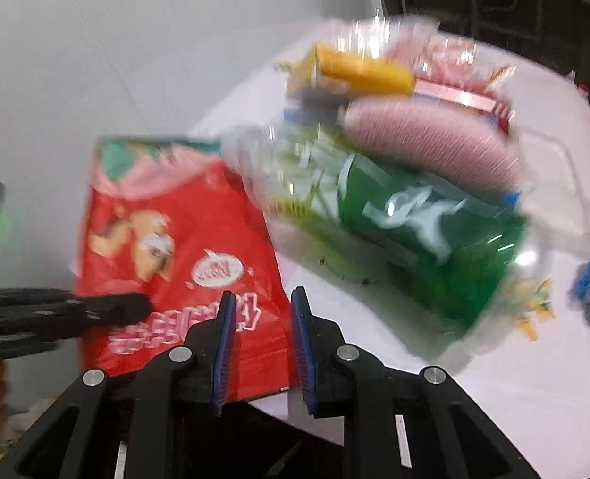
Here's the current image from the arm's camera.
(1) For this image, determine the depth of pixel (485,214). I need it in centimetres.
Solution: 10.1
(2) For this image, determine the depth of pixel (263,20). I need it in centimetres.
Solution: 43.3
(3) For this image, determine the depth of pixel (391,71). I need it in centimetres.
Solution: 16.2
(4) For this image, determine the depth of pixel (443,339). I need it in centimetres.
Solution: 13.7
(5) For this image, determine the depth of pixel (489,162). I need it in centimetres.
Solution: 10.7
(6) For this image, determine the depth of pixel (259,430). I need it in centimetres.
Solution: 13.1
(7) Can you tell how far pixel (357,189) is from the camera, in centimetres?
Solution: 13.1
